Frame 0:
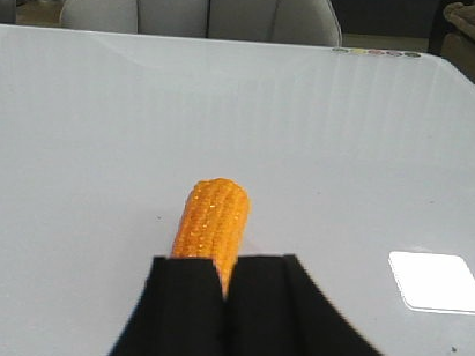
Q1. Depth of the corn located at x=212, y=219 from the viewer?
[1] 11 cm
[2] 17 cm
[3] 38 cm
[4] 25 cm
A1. [3] 38 cm

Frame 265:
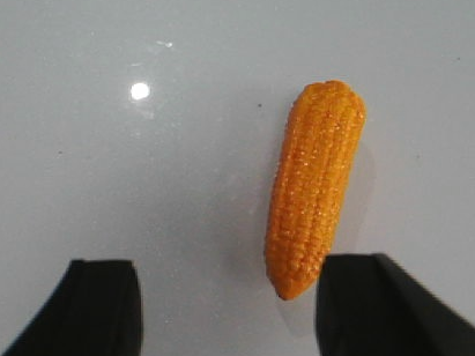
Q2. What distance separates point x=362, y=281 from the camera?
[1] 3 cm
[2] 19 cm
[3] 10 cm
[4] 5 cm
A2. [3] 10 cm

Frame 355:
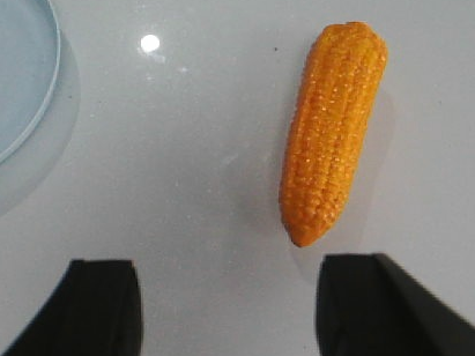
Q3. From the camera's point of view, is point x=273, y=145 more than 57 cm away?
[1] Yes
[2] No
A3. [2] No

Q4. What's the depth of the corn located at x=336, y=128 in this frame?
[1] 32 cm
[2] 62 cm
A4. [1] 32 cm

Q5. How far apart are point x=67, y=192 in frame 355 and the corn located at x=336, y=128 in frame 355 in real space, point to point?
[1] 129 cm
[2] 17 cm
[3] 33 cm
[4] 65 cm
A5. [2] 17 cm

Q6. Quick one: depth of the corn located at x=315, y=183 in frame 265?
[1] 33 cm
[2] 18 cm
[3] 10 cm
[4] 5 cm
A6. [1] 33 cm

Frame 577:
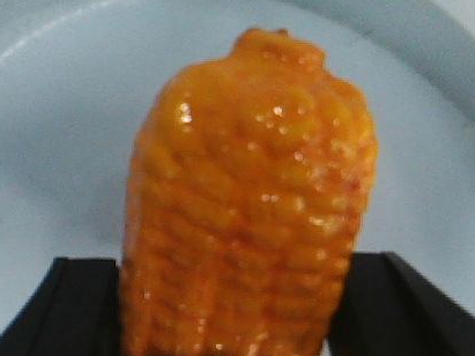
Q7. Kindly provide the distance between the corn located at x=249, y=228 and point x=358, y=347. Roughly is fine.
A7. 3 cm

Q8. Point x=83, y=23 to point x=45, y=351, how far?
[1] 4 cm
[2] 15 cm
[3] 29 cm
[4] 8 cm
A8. [4] 8 cm

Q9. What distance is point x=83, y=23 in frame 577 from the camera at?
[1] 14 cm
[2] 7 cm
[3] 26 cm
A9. [1] 14 cm

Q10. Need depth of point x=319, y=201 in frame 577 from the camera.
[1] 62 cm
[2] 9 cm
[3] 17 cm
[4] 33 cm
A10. [2] 9 cm

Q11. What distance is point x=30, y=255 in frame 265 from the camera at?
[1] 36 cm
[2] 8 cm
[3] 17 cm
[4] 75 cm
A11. [1] 36 cm

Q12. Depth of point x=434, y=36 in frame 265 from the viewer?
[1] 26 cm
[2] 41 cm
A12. [2] 41 cm

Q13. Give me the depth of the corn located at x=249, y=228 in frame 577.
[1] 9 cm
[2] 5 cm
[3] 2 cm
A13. [1] 9 cm

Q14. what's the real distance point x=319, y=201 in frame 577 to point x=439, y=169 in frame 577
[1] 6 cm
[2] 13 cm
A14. [1] 6 cm

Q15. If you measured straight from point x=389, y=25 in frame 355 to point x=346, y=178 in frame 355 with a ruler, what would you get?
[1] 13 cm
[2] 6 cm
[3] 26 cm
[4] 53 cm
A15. [1] 13 cm

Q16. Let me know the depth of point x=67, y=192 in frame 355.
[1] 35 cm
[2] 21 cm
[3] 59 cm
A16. [1] 35 cm

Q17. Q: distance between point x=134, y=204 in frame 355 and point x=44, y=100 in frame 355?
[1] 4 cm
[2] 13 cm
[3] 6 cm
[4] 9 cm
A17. [4] 9 cm

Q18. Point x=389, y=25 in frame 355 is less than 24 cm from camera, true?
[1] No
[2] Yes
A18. [1] No

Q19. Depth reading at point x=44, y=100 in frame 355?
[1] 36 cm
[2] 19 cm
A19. [1] 36 cm

